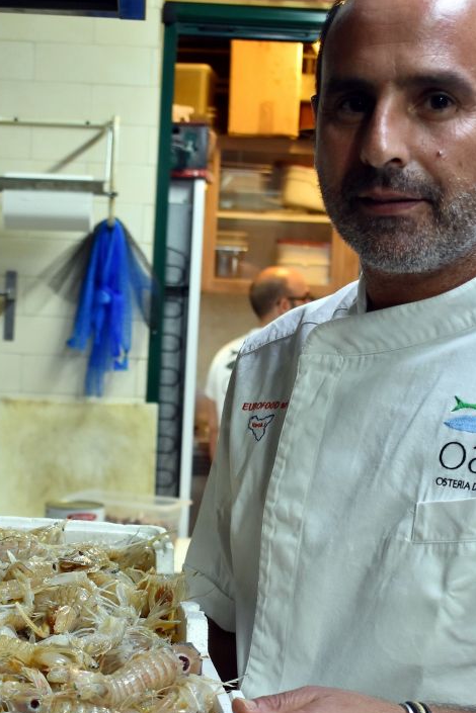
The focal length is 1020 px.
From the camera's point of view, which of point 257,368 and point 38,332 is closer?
point 257,368

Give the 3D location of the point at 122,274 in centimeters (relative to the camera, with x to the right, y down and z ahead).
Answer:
(-44, -31, 386)

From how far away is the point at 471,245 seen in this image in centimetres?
121

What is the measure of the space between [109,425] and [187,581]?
2555 mm

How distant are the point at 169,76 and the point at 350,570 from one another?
320 centimetres

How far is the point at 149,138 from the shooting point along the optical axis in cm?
401

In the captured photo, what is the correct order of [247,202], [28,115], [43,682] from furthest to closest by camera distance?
[247,202], [28,115], [43,682]

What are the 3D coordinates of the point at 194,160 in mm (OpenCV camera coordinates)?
(-175, -786, 4190)

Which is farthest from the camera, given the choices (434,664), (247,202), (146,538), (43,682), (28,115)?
(247,202)

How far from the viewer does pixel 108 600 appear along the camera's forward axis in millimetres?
1100

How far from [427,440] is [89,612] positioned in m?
0.43

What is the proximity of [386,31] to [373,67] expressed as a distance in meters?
0.05

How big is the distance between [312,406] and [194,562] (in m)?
0.33

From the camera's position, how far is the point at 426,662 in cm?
109

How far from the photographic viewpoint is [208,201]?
5.52 metres

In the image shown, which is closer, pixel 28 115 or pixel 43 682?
pixel 43 682

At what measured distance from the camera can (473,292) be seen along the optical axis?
1.22 m

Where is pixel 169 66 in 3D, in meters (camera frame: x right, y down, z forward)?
(-0.27, -1.12, 4.06)

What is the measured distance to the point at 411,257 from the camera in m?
1.21

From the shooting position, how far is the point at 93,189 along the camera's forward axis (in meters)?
3.66

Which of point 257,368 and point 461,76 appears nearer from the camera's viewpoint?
point 461,76

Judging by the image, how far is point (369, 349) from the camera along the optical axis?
50.3 inches

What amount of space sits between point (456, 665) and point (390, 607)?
0.30 feet
